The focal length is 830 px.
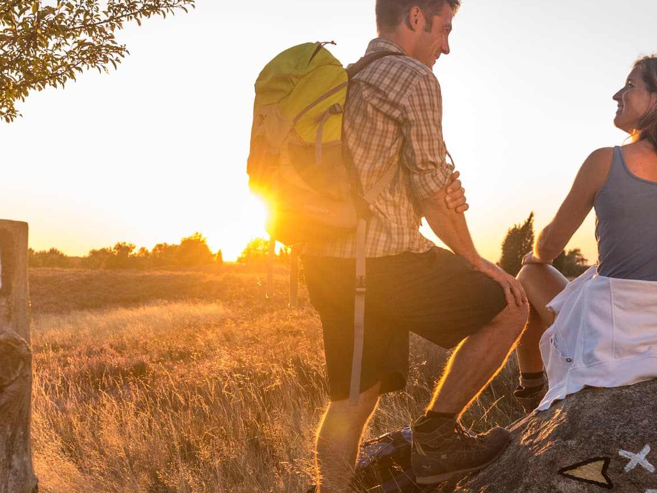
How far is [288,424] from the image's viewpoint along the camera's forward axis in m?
6.80

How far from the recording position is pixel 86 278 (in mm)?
41201

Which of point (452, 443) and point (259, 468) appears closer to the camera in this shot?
point (452, 443)

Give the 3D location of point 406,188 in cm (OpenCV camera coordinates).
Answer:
(36, -26, 400)

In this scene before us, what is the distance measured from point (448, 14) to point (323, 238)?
123 cm

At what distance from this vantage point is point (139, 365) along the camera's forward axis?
1142 centimetres

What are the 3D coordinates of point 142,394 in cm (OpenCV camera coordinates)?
(-194, 154, 832)

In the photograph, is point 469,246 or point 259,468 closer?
point 469,246

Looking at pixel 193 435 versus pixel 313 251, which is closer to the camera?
pixel 313 251

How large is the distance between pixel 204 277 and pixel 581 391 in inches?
1568

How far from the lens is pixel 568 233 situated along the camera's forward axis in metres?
4.30

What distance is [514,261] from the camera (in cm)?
879

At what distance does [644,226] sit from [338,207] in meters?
1.48

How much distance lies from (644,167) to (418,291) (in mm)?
1270

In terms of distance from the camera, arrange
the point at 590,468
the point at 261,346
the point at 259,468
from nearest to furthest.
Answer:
1. the point at 590,468
2. the point at 259,468
3. the point at 261,346

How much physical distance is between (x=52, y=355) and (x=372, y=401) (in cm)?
1178

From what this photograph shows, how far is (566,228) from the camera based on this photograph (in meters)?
4.28

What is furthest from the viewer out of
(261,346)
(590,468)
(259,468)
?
(261,346)

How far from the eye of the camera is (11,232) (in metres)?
2.86

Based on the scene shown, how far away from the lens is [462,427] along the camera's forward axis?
4.32m

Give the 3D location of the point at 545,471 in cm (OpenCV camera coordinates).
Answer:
(99, 105, 378)

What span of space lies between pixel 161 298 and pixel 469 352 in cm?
3279

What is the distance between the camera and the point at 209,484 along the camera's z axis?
17.4ft
